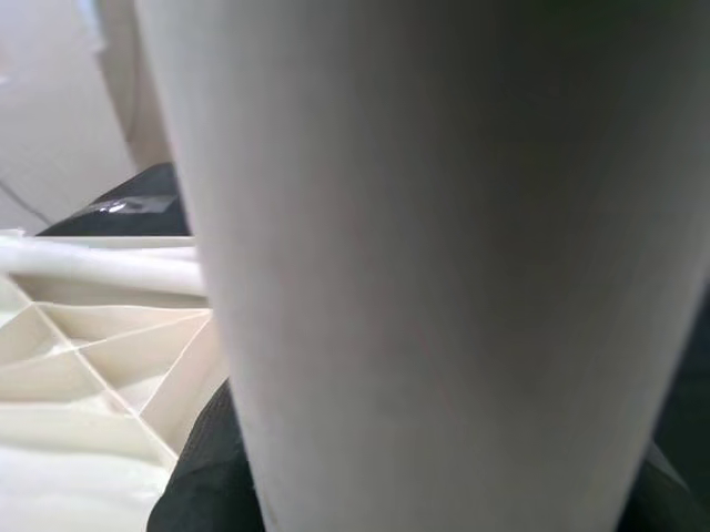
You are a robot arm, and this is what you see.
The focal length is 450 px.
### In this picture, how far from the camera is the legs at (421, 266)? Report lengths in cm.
4.6 cm

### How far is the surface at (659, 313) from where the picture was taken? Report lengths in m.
0.051 m

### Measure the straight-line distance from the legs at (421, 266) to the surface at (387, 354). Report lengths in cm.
1.1 cm

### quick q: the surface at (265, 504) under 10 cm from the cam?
yes

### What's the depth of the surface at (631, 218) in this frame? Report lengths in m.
0.044 m

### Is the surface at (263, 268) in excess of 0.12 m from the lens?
no

